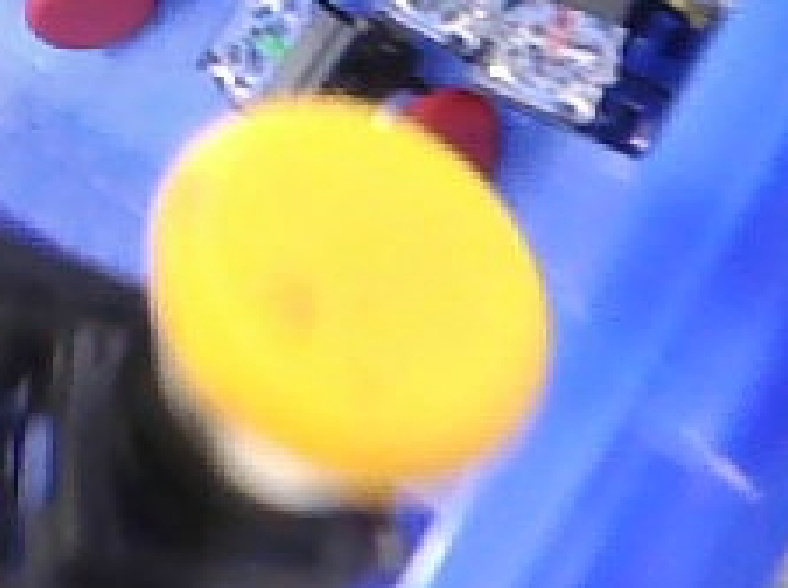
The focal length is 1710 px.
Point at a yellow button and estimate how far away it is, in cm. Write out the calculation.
Location: (348, 292)
Endpoints: (162, 193), (538, 396)
Size in the image = √((538 - 162)² + (396 - 193)²) = 427 px
Real size ≈ 3.6 cm
Depth = focal length × real size / size in the image = 1710 × 3.6 / 427 = 14.4 cm
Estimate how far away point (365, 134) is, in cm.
15.2
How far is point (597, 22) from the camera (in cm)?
38.2
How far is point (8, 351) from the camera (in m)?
0.171
